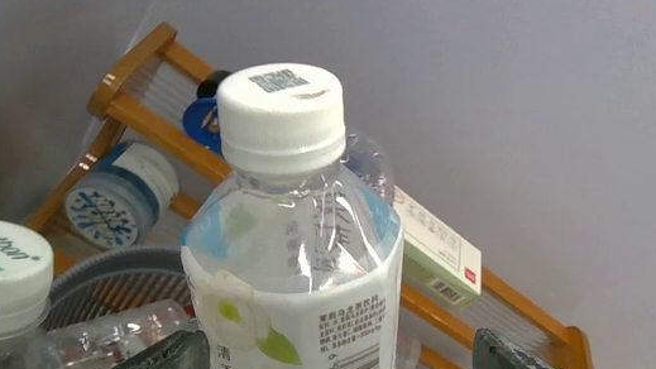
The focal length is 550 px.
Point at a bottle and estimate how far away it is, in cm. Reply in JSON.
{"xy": [290, 239], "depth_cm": 14.1}
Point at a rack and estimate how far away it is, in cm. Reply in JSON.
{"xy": [144, 92], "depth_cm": 39.3}
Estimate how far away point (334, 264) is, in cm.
14.1
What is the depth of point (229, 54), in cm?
50.6
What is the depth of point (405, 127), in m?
0.505
